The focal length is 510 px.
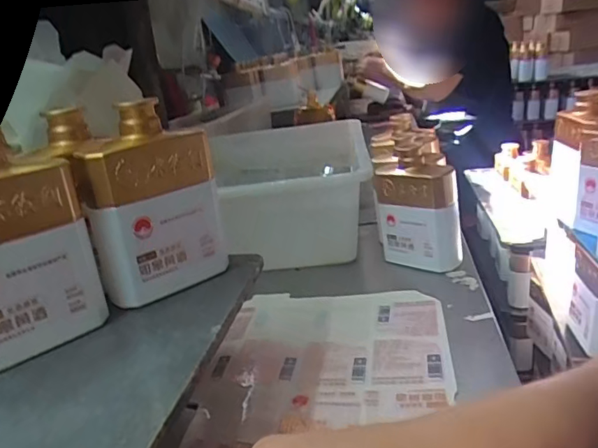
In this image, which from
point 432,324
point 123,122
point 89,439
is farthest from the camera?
point 432,324

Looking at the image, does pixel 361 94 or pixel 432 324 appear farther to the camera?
pixel 361 94

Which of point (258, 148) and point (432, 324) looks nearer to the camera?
point (432, 324)

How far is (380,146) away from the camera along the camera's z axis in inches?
33.51

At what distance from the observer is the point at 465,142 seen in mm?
2015

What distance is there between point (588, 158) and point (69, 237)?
1.963ft

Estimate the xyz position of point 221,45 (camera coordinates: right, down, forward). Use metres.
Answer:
(-0.352, -0.817, 2.325)

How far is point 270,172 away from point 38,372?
2.897 feet

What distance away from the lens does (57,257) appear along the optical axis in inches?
14.80

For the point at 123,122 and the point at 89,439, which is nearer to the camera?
the point at 89,439

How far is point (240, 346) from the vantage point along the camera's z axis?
0.575m

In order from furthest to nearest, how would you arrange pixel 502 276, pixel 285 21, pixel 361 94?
pixel 285 21 > pixel 361 94 > pixel 502 276

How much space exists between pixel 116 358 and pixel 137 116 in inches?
7.47

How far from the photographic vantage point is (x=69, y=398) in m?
0.325

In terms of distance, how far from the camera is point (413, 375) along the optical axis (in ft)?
1.619

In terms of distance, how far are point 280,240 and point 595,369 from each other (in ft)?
1.834

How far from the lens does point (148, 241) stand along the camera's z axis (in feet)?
1.403

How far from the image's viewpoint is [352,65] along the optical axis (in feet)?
6.213

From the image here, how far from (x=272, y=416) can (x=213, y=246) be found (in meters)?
0.164

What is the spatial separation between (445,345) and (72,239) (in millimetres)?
373

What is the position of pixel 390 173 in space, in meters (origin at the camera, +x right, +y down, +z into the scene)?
(0.122, -0.067, 0.678)

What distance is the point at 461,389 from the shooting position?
1.540 ft

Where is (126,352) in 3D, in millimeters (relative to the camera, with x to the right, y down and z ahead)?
(-125, 93, 371)
